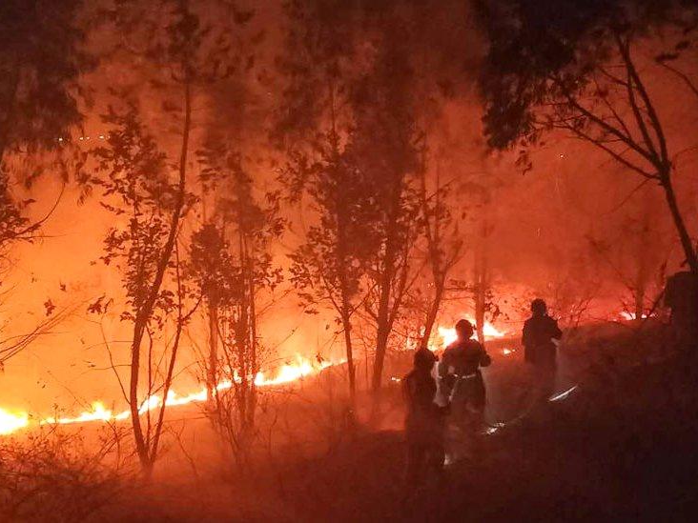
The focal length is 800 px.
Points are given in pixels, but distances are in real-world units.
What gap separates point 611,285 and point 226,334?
22452 millimetres

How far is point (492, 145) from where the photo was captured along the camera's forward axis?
543 inches

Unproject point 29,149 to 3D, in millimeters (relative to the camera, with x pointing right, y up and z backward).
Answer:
(-5809, 2045, -14736)

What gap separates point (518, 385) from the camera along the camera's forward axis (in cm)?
1523

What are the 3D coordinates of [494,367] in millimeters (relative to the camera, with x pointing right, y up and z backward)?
(3495, -2543, -19177)

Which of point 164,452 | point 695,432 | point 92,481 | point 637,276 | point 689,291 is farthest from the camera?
point 637,276

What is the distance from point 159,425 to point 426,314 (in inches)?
353

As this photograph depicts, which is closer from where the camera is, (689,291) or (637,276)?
(689,291)

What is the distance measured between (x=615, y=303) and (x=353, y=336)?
564 inches

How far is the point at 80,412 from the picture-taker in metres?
21.1

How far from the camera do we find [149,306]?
15061 mm

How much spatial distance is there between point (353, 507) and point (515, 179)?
21044 mm

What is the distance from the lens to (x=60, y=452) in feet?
46.9

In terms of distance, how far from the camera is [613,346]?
1646 cm

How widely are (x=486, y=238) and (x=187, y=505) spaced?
20609 millimetres

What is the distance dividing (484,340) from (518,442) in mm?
19609

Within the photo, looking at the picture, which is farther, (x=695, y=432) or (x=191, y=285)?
(x=191, y=285)

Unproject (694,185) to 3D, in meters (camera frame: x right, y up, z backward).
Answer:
(12.12, 2.67, -27.79)

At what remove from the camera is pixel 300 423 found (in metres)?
16.5

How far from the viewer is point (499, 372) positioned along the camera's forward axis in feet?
58.4

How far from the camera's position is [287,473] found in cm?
1186

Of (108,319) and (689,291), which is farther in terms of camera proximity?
(108,319)

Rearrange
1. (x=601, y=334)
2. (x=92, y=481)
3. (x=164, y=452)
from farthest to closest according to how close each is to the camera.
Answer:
(x=601, y=334)
(x=164, y=452)
(x=92, y=481)
